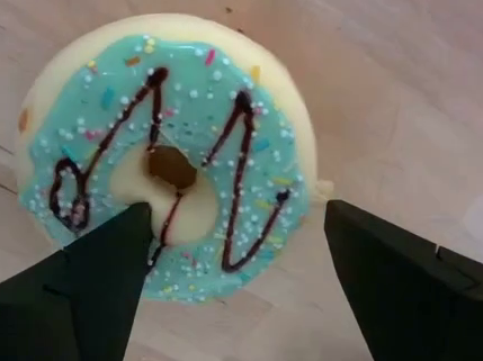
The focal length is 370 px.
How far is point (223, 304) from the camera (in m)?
0.14
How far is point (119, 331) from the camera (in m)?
0.08
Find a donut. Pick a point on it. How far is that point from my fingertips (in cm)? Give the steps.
Where the fingertips would meet: pixel (249, 221), depth ≈ 10.9 cm
Donut: pixel (163, 122), depth ≈ 8.6 cm
Ahead = object depth - fingertip depth = 8.6 - 10.9 = -2.3 cm
Right of the fingertips ≈ -2.2 cm
Down from the fingertips ≈ -2.7 cm
Straight-line distance = sqrt(ahead^2 + right^2 + down^2) = sqrt((-2.3)^2 + (-2.2)^2 + (-2.7)^2) = 4.2 cm
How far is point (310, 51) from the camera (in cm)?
10.8
